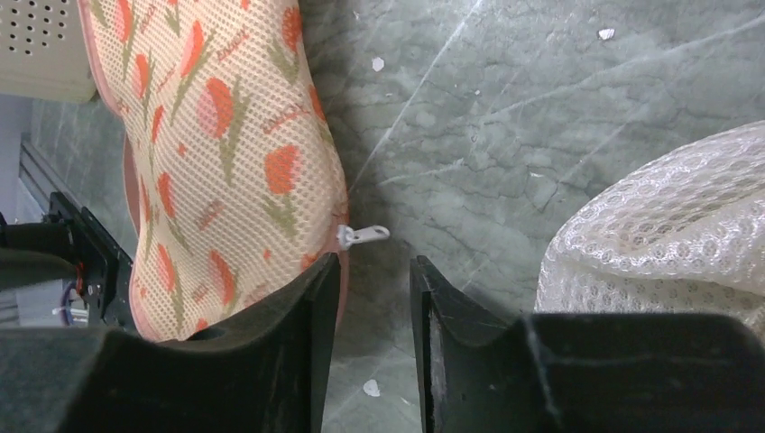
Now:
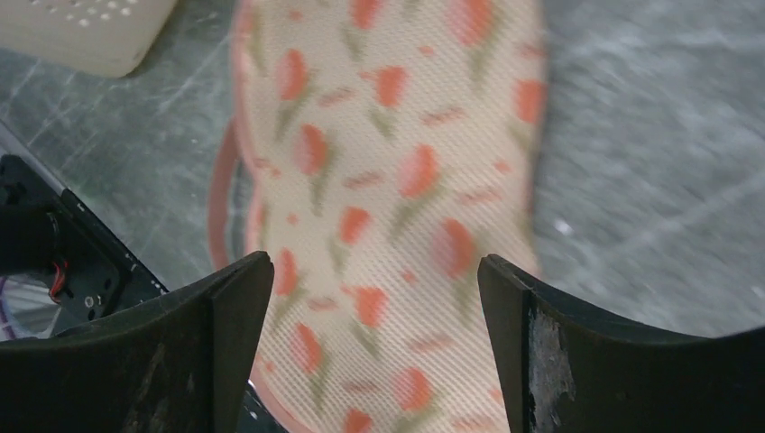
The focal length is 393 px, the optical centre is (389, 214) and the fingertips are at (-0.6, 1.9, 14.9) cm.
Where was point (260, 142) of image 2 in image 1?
[115, 87]
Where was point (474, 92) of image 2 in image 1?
out of view
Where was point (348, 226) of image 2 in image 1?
[155, 128]
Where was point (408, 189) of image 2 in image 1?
[184, 68]
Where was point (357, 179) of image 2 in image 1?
[163, 81]
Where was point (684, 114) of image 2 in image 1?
out of view
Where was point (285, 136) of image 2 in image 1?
[127, 73]
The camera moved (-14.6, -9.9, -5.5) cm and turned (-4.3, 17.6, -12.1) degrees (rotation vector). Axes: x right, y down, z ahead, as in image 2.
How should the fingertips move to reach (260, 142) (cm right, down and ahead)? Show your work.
In image 1: (115, 87)
Lens distortion: small
Corrected for the turn = (115, 87) rotated by (4.3, -17.6, 12.1) degrees = (-85, -88)
Disparity in x = -85 - 260 = -345 px
Pixels from centre = -85 - 389 = -474 px
Depth = (focal length * move right - pixels from centre * move ahead) / disparity = (393 * (-14.6) - (-474) * (-5.5)) / (-345) = (-5737.8 - 2607) / (-345) = -8344.8 / (-345) = 24.2 cm
Right of the camera = (x - centre x) * depth / focal length = (260 - 389) * 24.2 / 393 = -7.9 cm
Down from the camera = (y - centre y) * depth / focal length = (142 - 214) * 24.2 / 393 = -4.4 cm
Offset = (right, down, depth) - fingertips = (-7.9, -4.4, 24.2) - (-0.6, 1.9, 14.9) = (-7.3, -6.3, 9.3) cm
Would the fingertips close on that exact spot? no
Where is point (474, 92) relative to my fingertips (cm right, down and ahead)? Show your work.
In image 1: out of view, so can't triangulate
Depth by eye: about 20.1 cm
Right of the camera = (x - centre x) * depth / focal length = (474 - 389) * 20.1 / 393 = 4.3 cm
Down from the camera = (y - centre y) * depth / focal length = (92 - 214) * 20.1 / 393 = -6.2 cm
Offset = (right, down, depth) - fingertips = (4.3, -6.2, 20.1) - (-0.6, 1.9, 14.9) = (4.9, -8.1, 5.2) cm
Would the fingertips close on that exact spot? no
